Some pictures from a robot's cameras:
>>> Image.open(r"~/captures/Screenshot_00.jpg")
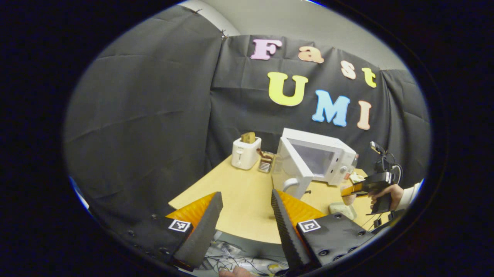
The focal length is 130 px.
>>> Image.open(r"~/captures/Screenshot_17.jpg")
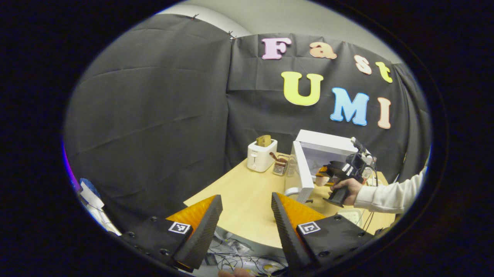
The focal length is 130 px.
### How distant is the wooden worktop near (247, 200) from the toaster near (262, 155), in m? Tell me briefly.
Just about 0.302 metres.

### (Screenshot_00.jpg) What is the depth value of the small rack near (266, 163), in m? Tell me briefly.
About 0.705 metres.

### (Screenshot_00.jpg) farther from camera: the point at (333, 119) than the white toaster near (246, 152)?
Yes.

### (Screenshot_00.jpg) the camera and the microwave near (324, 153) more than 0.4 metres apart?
Yes.

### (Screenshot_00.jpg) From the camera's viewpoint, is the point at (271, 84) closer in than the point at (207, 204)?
No.

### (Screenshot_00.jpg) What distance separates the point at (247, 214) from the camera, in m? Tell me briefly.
That's 0.398 metres.

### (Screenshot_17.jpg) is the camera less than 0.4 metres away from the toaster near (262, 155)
No.

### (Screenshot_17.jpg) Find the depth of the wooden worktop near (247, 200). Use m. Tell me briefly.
Around 0.502 metres.

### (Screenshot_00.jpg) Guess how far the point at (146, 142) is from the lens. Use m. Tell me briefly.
The camera is 0.518 metres from the point at (146, 142).

